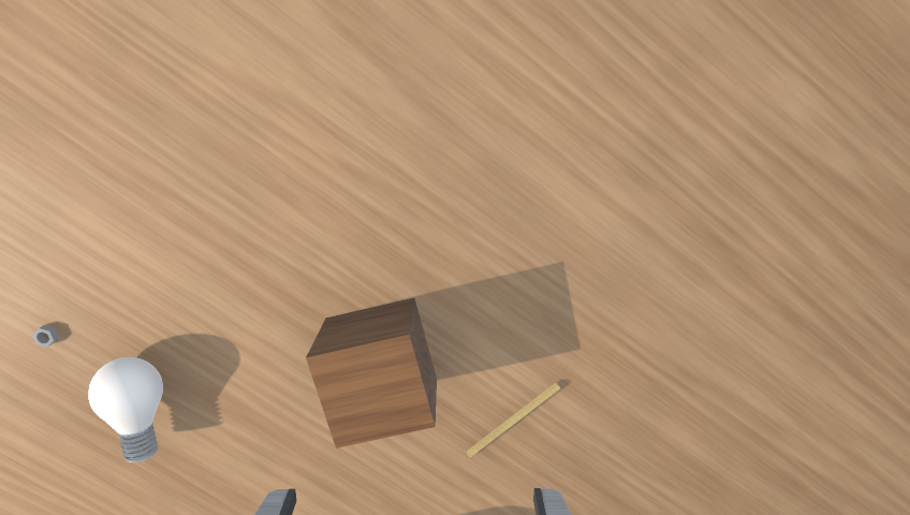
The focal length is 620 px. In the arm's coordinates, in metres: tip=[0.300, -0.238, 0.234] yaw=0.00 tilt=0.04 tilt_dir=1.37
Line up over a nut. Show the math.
Nut: at (42, 339)
Spot straight below the gripper: (431, 286)
Offset right in the picture ≈ -0.205 m
Offset up in the picture ≈ -0.027 m
Picture right, in the arm's axes = (cos(yaw), sin(yaw)) = (cos(0.00), sin(0.00)) = (1.000, 0.000)
Picture up, in the arm's axes = (-sin(yaw), cos(yaw)) = (0.000, 1.000)
Move = offset right × picture right + offset up × picture up = -0.205 × (1.000, 0.000) + (-0.027) × (0.000, 1.000) = (-0.205, -0.027) m
New position = tip + move = (0.300, -0.238) + (-0.205, -0.027) = (0.095, -0.265) m
Distance to move = √((-0.205)² + (-0.027)²) = 0.207 m
Lined up before the move (within 0.02 m)? 0.207 ≥ 0.02, so no
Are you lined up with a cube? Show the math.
Cube: at (373, 373)
Spot straight below the gripper: (431, 286)
Offset right in the picture ≈ -0.025 m
Offset up in the picture ≈ -0.025 m
Picture right, in the arm's axes = (cos(yaw), sin(yaw)) = (cos(0.00), sin(0.00)) = (1.000, 0.000)
Picture up, in the arm's axes = (-sin(yaw), cos(yaw)) = (0.000, 1.000)
Move = offset right × picture right + offset up × picture up = -0.025 × (1.000, 0.000) + (-0.025) × (0.000, 1.000) = (-0.025, -0.025) m
New position = tip + move = (0.300, -0.238) + (-0.025, -0.025) = (0.275, -0.263) m
Distance to move = √((-0.025)² + (-0.025)²) = 0.035 m
Lined up (within 0.02 m)? 0.035 ≥ 0.02, so no
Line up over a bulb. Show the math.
Bulb: at (129, 403)
Spot straight below the gripper: (431, 286)
Offset right in the picture ≈ -0.148 m
Offset up in the picture ≈ -0.049 m
Picture right, in the arm's axes = (cos(yaw), sin(yaw)) = (cos(0.00), sin(0.00)) = (1.000, 0.000)
Picture up, in the arm's axes = (-sin(yaw), cos(yaw)) = (0.000, 1.000)
Move = offset right × picture right + offset up × picture up = -0.148 × (1.000, 0.000) + (-0.049) × (0.000, 1.000) = (-0.148, -0.049) m
New position = tip + move = (0.300, -0.238) + (-0.148, -0.049) = (0.152, -0.287) m
Distance to move = √((-0.148)² + (-0.049)²) = 0.156 m
Lined up before the move (within 0.02 m)? 0.156 ≥ 0.02, so no
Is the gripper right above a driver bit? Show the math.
Driver bit: at (513, 420)
Spot straight below the gripper: (431, 286)
Offset right in the picture ≈ 0.045 m
Offset up in the picture ≈ -0.076 m
Picture right, in the arm's axes = (cos(yaw), sin(yaw)) = (cos(0.00), sin(0.00)) = (1.000, 0.000)
Picture up, in the arm's axes = (-sin(yaw), cos(yaw)) = (0.000, 1.000)
Move = offset right × picture right + offset up × picture up = 0.045 × (1.000, 0.000) + (-0.076) × (0.000, 1.000) = (0.045, -0.076) m
New position = tip + move = (0.300, -0.238) + (0.045, -0.076) = (0.345, -0.314) m
Distance to move = √(0.045² + (-0.076)²) = 0.088 m
Lined up (within 0.02 m)? 0.088 ≥ 0.02, so no
